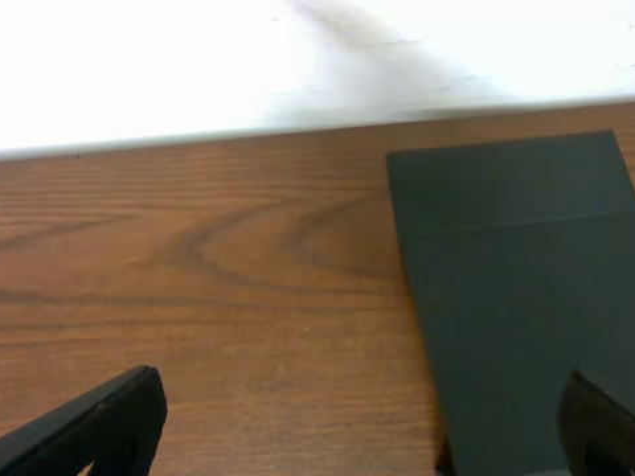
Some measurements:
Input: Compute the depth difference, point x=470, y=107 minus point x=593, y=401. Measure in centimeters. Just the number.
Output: 31.0
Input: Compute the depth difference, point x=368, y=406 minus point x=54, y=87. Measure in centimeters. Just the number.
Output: -7.2
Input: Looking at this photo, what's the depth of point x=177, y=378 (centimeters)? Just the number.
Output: 31.6
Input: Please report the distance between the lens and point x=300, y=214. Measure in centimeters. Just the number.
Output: 35.3
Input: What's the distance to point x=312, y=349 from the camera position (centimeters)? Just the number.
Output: 31.3
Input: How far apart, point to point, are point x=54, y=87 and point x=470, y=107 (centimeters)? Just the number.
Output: 35.5
